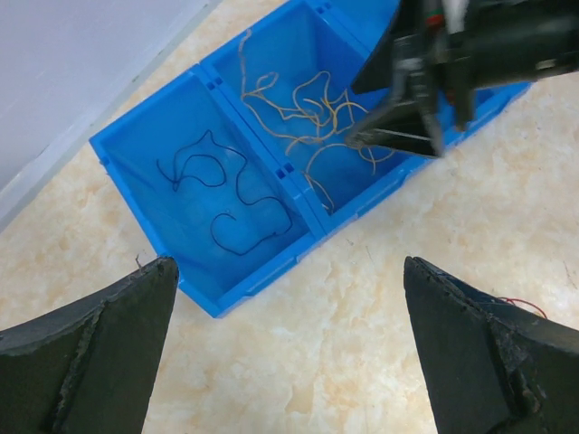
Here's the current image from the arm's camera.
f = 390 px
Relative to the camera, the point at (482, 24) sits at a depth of 9 inches.
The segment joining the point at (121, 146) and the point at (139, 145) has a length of 1 inch.
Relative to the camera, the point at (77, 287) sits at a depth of 20 inches.
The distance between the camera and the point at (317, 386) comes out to 17 inches.
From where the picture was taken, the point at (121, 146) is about 18 inches away.
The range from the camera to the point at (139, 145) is 19 inches.
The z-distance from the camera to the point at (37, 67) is 19 inches.
